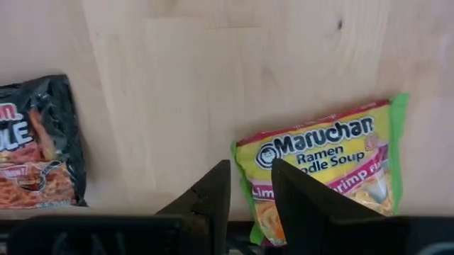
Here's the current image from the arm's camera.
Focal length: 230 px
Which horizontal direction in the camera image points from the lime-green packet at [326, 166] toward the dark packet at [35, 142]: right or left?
left
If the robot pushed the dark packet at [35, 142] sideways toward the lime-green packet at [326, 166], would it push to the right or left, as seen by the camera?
right
